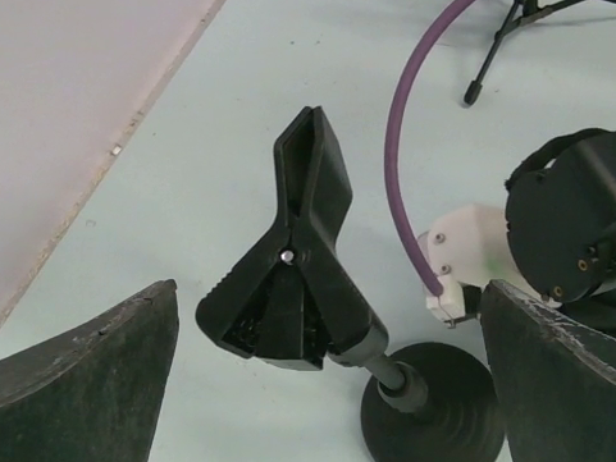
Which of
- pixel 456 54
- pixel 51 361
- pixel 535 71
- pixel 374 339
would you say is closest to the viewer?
pixel 51 361

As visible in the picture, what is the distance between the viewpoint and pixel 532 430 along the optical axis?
0.11m

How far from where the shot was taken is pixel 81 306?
58.6cm

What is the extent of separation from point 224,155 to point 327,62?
0.511ft

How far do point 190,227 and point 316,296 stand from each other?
0.45 metres

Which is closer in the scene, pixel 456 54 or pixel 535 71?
pixel 535 71

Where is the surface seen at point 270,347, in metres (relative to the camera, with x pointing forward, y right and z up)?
(0.153, -0.010, -0.032)

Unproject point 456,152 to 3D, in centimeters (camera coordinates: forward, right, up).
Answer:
(51.2, 14.0, 7.4)

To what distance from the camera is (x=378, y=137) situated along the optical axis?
54.7cm

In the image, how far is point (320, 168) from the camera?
0.557ft

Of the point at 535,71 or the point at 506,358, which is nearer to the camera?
the point at 506,358

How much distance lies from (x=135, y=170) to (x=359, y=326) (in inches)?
21.74

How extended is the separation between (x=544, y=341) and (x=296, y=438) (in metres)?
0.38

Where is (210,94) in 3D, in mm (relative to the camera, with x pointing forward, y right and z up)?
(657, -115, 163)

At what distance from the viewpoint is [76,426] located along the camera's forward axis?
0.09m

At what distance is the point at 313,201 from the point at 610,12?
50.7cm

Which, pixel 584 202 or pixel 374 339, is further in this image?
pixel 584 202

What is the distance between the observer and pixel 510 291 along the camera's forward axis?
12.8 cm

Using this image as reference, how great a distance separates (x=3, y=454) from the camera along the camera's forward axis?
0.240 feet

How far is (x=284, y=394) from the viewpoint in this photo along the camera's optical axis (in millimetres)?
470

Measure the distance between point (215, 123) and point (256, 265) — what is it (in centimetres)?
50.1

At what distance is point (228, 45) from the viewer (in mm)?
683

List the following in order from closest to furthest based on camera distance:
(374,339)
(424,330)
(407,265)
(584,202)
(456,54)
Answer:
(374,339)
(584,202)
(424,330)
(407,265)
(456,54)
